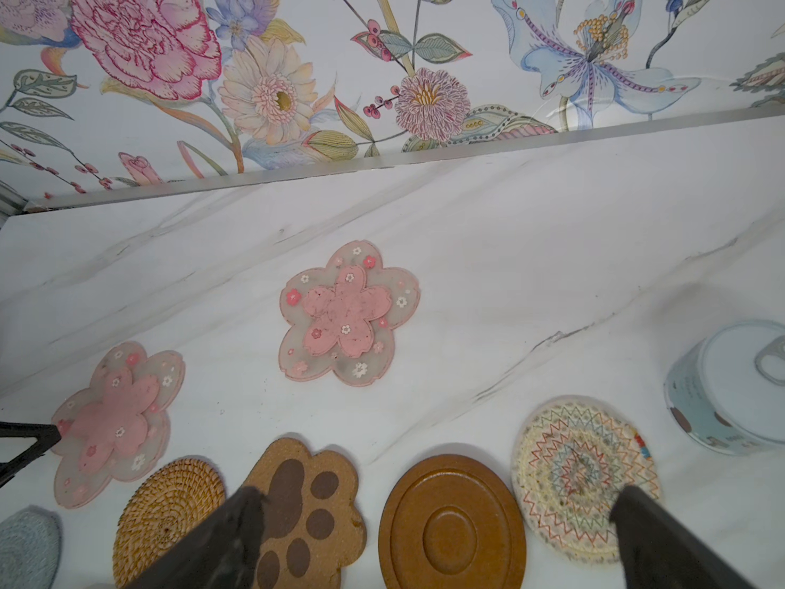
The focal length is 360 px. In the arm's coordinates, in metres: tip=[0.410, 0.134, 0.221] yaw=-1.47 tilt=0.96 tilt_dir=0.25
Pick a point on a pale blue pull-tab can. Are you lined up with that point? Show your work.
Pale blue pull-tab can: pixel (755, 387)
Spot straight below the gripper: (484, 503)
Error right in the picture ≈ 0.174 m
Error up in the picture ≈ 0.058 m
Picture right, in the arm's axes = (cos(yaw), sin(yaw)) = (cos(-1.47), sin(-1.47)) = (0.101, -0.995)
Picture up, in the arm's axes = (-sin(yaw), cos(yaw)) = (0.995, 0.101)
Move = error right × picture right + error up × picture up = 0.174 × (0.101, -0.995) + 0.058 × (0.995, 0.101) = (0.075, -0.167) m
New position = tip + move = (0.410, 0.134) + (0.075, -0.167) = (0.485, -0.033) m
Distance to move = √(0.075² + (-0.167)²) = 0.183 m
Lined up (within 0.02 m)? 0.183 ≥ 0.02, so no
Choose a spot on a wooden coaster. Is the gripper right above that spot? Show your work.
Wooden coaster: pixel (451, 542)
Spot straight below the gripper: (484, 503)
Error right in the picture ≈ -0.025 m
Error up in the picture ≈ -0.024 m
Picture right, in the arm's axes = (cos(yaw), sin(yaw)) = (cos(-1.47), sin(-1.47)) = (0.101, -0.995)
Picture up, in the arm's axes = (-sin(yaw), cos(yaw)) = (0.995, 0.101)
Move = error right × picture right + error up × picture up = -0.025 × (0.101, -0.995) + (-0.024) × (0.995, 0.101) = (-0.026, 0.022) m
New position = tip + move = (0.410, 0.134) + (-0.026, 0.022) = (0.384, 0.156) m
Distance to move = √((-0.026)² + 0.022²) = 0.034 m
Lined up (within 0.02 m)? 0.034 ≥ 0.02, so no
